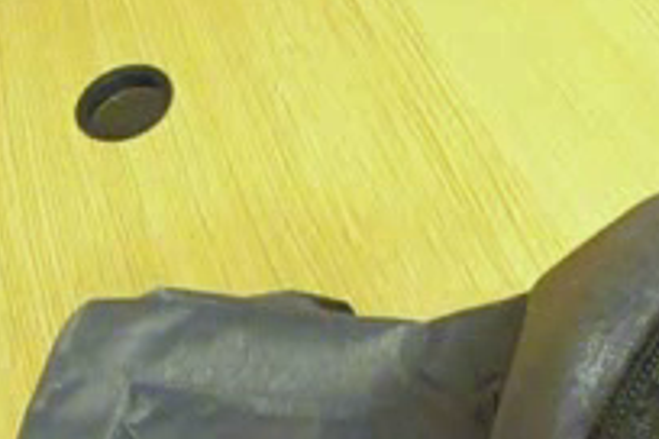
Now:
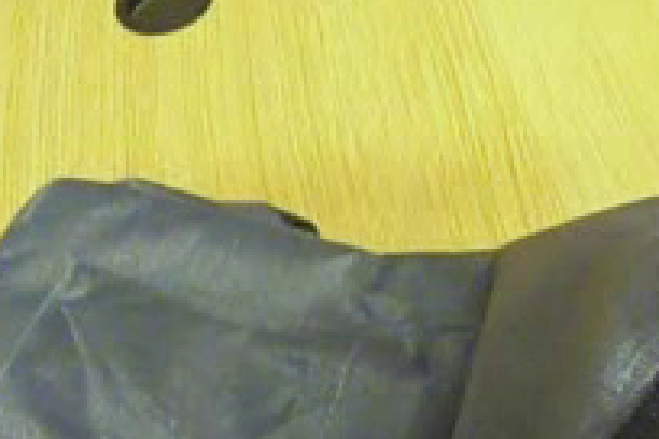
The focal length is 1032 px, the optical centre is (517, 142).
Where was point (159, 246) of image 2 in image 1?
[209, 353]
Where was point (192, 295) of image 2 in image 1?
[253, 396]
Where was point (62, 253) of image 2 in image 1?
[113, 376]
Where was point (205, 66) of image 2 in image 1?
[180, 162]
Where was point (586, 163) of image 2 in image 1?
[575, 193]
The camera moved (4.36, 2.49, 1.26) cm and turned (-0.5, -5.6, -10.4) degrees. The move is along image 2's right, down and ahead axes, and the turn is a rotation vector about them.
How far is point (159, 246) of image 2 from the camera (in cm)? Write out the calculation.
In image 1: (209, 353)
Lens distortion: too large to triangulate
Depth: about 41.2 cm
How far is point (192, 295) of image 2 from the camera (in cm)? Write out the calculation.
In image 1: (253, 396)
Lens distortion: too large to triangulate
Depth: about 39.9 cm
